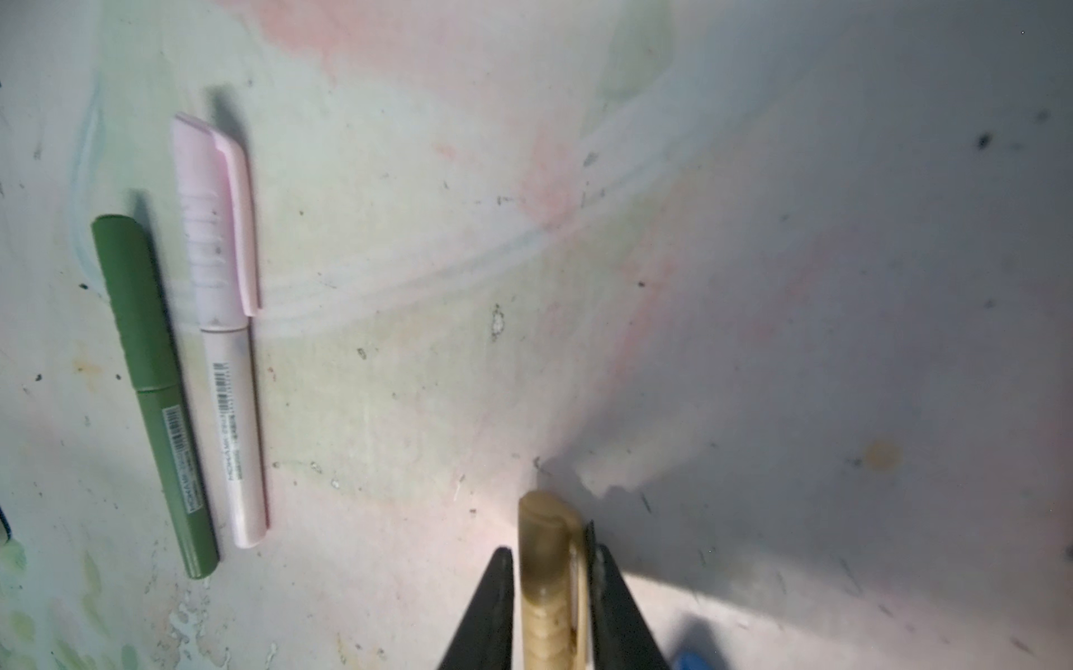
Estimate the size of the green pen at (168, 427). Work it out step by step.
Real span ≈ 13.9 cm
Edges: (115, 215), (205, 576)
Apparent span = √((205 - 115)² + (576 - 215)²) = 372 px
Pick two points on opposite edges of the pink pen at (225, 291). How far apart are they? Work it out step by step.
Real span ≈ 13.6 cm
Edges: (206, 124), (256, 544)
Apparent span = √((256 - 206)² + (544 - 124)²) = 423 px
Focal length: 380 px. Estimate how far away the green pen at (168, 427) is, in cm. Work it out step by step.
Depth = focal length · real span / apparent span = 380 · 13.9 / 372 = 14.2 cm
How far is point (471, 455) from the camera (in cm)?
10.8
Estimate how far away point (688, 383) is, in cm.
8.4
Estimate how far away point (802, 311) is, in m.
0.074
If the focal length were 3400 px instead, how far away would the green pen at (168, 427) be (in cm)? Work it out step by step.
Depth = focal length · real span / apparent span = 3400 · 13.9 / 372 = 127.0 cm
